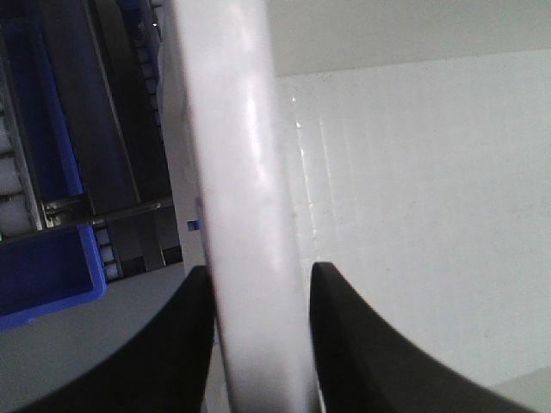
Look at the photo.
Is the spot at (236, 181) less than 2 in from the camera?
No
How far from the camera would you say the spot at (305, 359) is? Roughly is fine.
3 in
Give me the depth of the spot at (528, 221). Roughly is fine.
14 in
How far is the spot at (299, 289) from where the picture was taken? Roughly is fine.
3 in
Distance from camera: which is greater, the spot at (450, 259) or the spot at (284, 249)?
The spot at (450, 259)
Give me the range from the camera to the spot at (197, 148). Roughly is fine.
3 in
